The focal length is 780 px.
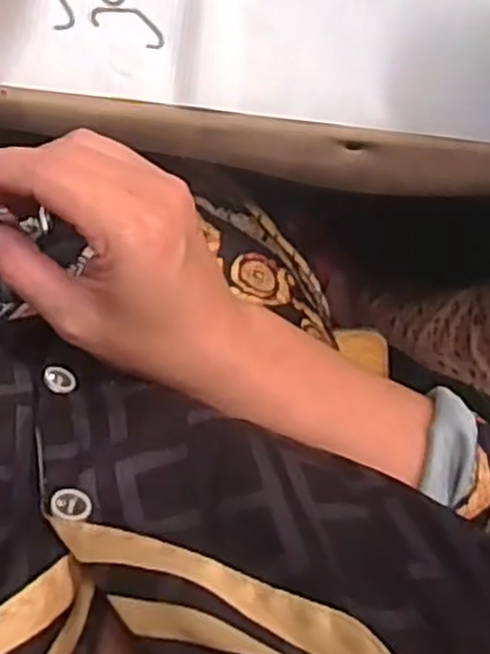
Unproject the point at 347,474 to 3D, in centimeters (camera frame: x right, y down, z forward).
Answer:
(3.9, 5.3, 31.0)

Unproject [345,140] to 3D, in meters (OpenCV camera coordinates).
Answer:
(0.056, -0.103, 0.424)

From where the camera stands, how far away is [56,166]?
0.272 meters

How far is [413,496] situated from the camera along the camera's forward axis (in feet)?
0.964

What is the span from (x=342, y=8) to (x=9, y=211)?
22.1 cm

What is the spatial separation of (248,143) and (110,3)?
0.342 ft

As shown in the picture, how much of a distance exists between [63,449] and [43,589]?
5.9 centimetres

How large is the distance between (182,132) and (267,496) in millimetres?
217

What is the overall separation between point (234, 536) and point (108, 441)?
5.6cm

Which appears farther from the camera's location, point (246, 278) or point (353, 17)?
point (246, 278)

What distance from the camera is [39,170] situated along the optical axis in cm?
26.8

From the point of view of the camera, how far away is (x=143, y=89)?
399 mm

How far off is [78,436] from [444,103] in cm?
27.3

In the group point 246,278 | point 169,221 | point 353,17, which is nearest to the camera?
point 169,221

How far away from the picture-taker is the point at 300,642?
0.736 ft

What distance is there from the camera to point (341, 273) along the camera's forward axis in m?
1.173

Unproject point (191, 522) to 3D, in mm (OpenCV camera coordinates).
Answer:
(-17, 60, 263)

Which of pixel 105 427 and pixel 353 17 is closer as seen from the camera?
pixel 105 427

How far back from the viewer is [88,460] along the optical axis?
0.278m

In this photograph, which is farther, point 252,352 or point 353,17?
point 353,17

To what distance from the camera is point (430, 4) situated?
410 millimetres

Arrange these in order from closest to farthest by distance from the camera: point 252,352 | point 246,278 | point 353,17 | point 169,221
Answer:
point 169,221 → point 252,352 → point 353,17 → point 246,278

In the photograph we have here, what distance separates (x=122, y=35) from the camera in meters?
0.394
